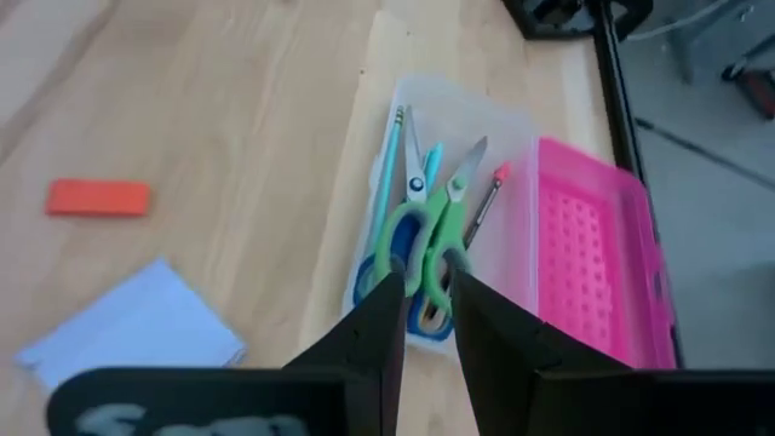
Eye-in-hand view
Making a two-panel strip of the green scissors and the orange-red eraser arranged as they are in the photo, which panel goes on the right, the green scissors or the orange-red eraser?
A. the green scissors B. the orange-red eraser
A
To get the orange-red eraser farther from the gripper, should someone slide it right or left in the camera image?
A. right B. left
B
